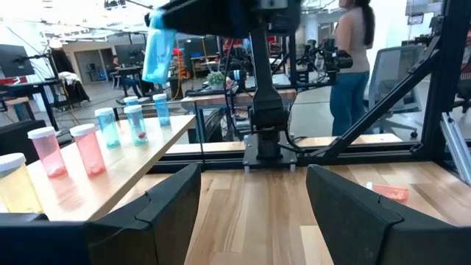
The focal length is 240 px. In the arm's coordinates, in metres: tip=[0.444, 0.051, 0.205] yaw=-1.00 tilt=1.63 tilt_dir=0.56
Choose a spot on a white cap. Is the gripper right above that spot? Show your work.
White cap: pixel (45, 132)
Going straight down, the gripper lands: below the picture
Error right in the picture ≈ -0.247 m
Error up in the picture ≈ 0.178 m
Picture right, in the arm's axes = (cos(yaw), sin(yaw)) = (cos(-1.00), sin(-1.00)) = (0.540, -0.841)
Picture up, in the arm's axes = (-sin(yaw), cos(yaw)) = (0.841, 0.540)
Move = error right * picture right + error up * picture up = -0.247 * (0.540, -0.841) + 0.178 * (0.841, 0.540) = (0.016, 0.304) m
Target = tip + move = (0.444, 0.051) + (0.016, 0.304) = (0.460, 0.355) m
Length of the move = sqrt(0.016^2 + 0.304^2) = 0.304 m
Lined up (within 0.02 m)? 0.304 >= 0.02, so no
